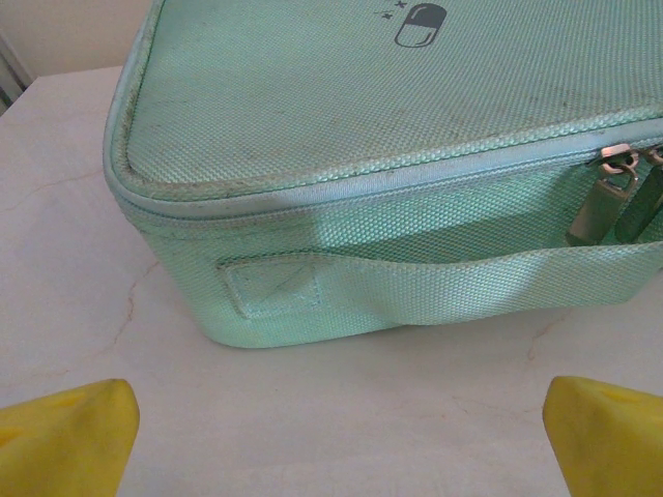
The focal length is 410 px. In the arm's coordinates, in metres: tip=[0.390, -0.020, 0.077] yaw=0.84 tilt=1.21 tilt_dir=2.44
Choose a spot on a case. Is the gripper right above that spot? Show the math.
Case: at (394, 155)
Going straight down, the gripper lands at: (355, 475)
Gap right in the picture ≈ 0.019 m
Gap up in the picture ≈ 0.054 m
Picture right, in the arm's axes = (cos(yaw), sin(yaw)) = (cos(0.84), sin(0.84)) = (0.667, 0.745)
Picture up, in the arm's axes = (-sin(yaw), cos(yaw)) = (-0.745, 0.667)
Move = gap right × picture right + gap up × picture up = 0.019 × (0.667, 0.745) + 0.054 × (-0.745, 0.667) = (-0.028, 0.050) m
New position = tip + move = (0.390, -0.020) + (-0.028, 0.050) = (0.362, 0.030) m
Length of the move = √((-0.028)² + 0.050²) = 0.057 m
Lined up (within 0.02 m)? 0.057 ≥ 0.02, so no
